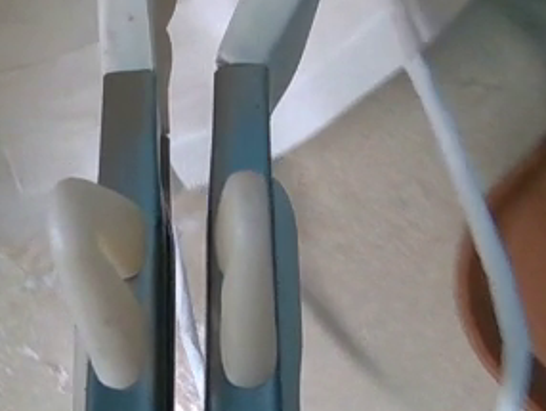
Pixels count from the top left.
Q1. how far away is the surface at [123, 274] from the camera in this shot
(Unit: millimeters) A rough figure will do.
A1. approx. 87 millimetres

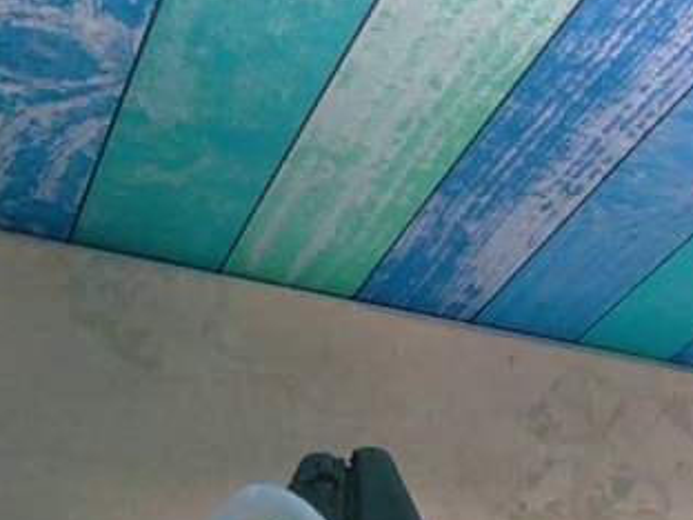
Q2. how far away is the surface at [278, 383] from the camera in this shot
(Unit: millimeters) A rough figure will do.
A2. approx. 499 millimetres

